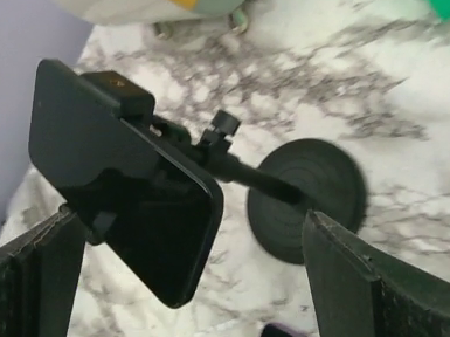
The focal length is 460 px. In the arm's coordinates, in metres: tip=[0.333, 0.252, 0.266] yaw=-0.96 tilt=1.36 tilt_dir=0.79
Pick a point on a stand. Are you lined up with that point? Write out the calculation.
Stand: at (306, 174)
Spot straight below the gripper: (420, 302)
Offset right in the picture ≈ -0.067 m
Offset up in the picture ≈ 0.110 m
Picture right, in the arm's axes = (cos(yaw), sin(yaw)) = (cos(-0.96), sin(-0.96)) = (0.574, -0.819)
Picture up, in the arm's axes = (-sin(yaw), cos(yaw)) = (0.819, 0.574)
Move = offset right · picture right + offset up · picture up = -0.067 · (0.574, -0.819) + 0.110 · (0.819, 0.574) = (0.052, 0.118) m
Target = tip + move = (0.333, 0.252) + (0.052, 0.118) = (0.385, 0.370) m
Length of the move = √(0.052² + 0.118²) = 0.129 m
Lined up (within 0.02 m)? 0.129 ≥ 0.02, so no
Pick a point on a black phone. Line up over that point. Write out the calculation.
Black phone: at (127, 183)
Spot straight below the gripper: (420, 302)
Offset right in the picture ≈ -0.059 m
Offset up in the picture ≈ 0.038 m
Picture right, in the arm's axes = (cos(yaw), sin(yaw)) = (cos(-0.96), sin(-0.96)) = (0.574, -0.819)
Picture up, in the arm's axes = (-sin(yaw), cos(yaw)) = (0.819, 0.574)
Move = offset right · picture right + offset up · picture up = -0.059 · (0.574, -0.819) + 0.038 · (0.819, 0.574) = (-0.003, 0.070) m
Target = tip + move = (0.333, 0.252) + (-0.003, 0.070) = (0.330, 0.322) m
Length of the move = √((-0.003)² + 0.070²) = 0.070 m
Lined up already (within 0.02 m)? 0.070 ≥ 0.02, so no
